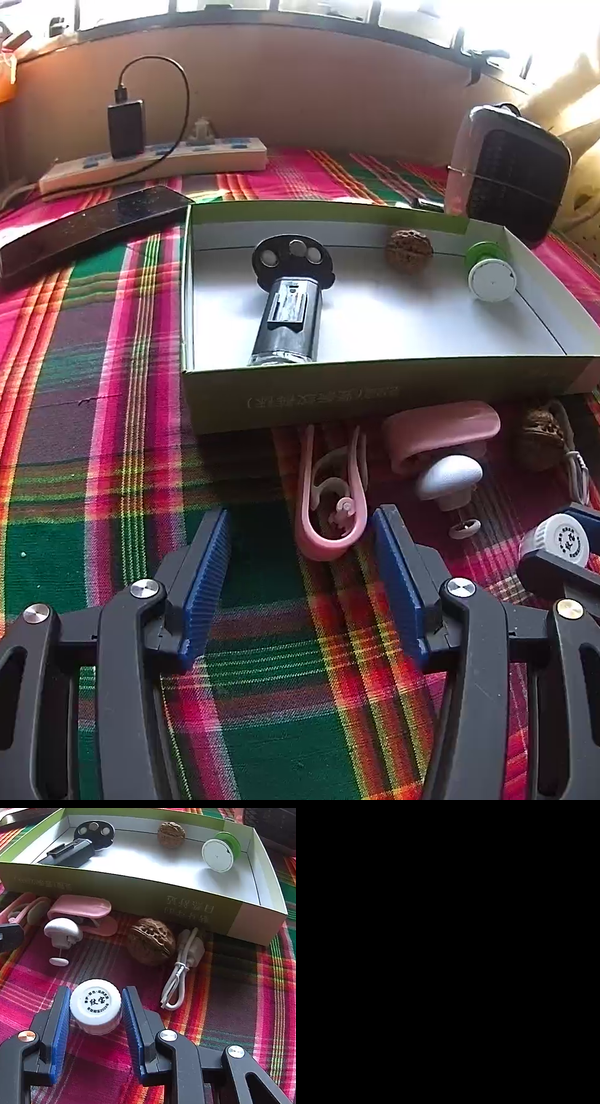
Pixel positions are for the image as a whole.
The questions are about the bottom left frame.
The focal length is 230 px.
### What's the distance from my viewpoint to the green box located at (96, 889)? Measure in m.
0.16 m from the camera.

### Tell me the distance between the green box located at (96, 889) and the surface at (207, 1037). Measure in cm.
Around 12 cm, point to point.

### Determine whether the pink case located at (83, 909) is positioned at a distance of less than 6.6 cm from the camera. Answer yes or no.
no

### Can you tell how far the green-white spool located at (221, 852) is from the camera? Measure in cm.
About 19 cm from the camera.

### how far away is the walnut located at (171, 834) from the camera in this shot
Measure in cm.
Roughly 22 cm from the viewpoint.

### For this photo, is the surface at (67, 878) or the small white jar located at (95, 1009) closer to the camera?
The small white jar located at (95, 1009) is closest.

